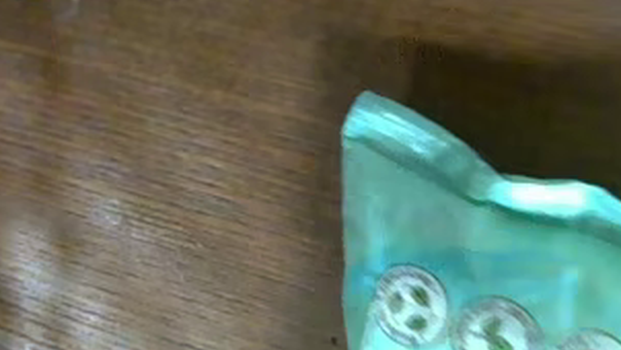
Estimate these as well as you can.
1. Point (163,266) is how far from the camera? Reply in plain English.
I'd estimate 7 inches.
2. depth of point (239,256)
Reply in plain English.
Roughly 6 inches.
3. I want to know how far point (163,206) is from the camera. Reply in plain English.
6 inches from the camera.
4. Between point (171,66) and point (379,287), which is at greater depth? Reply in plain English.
That would be point (171,66).
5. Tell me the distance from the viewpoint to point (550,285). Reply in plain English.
The camera is 4 inches from point (550,285).
